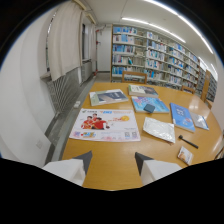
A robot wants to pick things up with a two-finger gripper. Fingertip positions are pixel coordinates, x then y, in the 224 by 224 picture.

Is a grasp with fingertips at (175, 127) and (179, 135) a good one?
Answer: No

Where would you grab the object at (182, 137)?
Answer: [[178, 133], [182, 142]]

